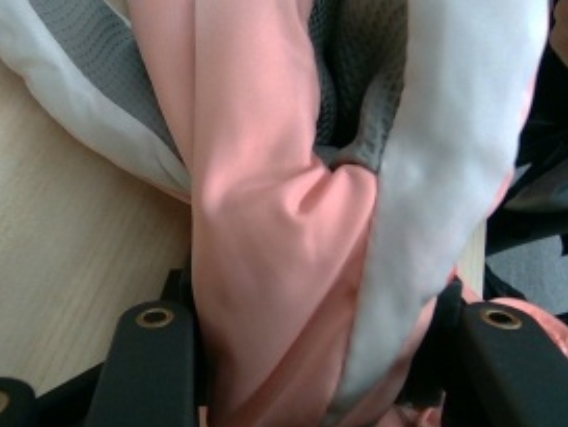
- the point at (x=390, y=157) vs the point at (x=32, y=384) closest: the point at (x=390, y=157)
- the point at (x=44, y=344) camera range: 98 millimetres
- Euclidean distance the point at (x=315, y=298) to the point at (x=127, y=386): 28 millimetres
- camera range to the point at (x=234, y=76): 65 millimetres
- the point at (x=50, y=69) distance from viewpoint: 82 millimetres
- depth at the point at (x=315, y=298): 66 millimetres
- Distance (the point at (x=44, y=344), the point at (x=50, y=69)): 60 millimetres
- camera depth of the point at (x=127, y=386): 57 millimetres
